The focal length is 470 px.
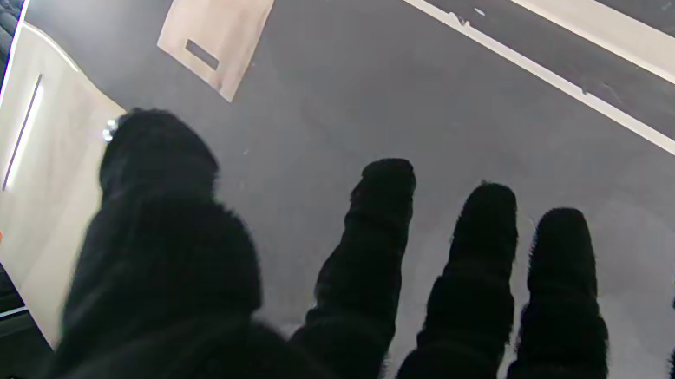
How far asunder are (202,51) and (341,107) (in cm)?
27.8

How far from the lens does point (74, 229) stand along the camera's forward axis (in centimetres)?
83.8

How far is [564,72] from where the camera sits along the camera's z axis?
466 millimetres

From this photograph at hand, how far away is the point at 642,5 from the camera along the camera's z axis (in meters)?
0.41

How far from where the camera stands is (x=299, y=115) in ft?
2.17

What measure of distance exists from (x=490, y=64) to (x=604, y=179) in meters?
0.17

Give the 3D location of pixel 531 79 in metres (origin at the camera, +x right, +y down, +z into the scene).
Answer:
(0.212, -0.120, 0.489)

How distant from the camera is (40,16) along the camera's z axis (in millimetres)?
996

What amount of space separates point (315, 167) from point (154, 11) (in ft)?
1.38

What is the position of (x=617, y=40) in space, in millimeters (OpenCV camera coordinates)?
(277, -147, 430)

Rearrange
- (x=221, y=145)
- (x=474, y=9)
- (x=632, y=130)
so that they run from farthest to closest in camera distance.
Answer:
(x=221, y=145), (x=474, y=9), (x=632, y=130)

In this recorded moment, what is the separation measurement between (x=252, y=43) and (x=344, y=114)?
0.646 feet

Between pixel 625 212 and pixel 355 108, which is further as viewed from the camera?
pixel 355 108

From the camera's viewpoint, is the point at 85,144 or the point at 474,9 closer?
the point at 474,9

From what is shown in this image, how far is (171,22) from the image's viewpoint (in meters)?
0.80

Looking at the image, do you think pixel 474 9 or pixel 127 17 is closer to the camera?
pixel 474 9

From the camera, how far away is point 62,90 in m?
0.87

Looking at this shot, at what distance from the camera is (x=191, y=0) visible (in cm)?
77.4

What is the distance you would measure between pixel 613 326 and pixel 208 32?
684 mm

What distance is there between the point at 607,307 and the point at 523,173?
0.526 ft

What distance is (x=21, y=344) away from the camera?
1.33m

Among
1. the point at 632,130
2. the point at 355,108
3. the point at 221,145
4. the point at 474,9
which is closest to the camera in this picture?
the point at 632,130

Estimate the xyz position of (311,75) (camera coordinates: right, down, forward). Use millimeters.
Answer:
(-33, -157, 649)
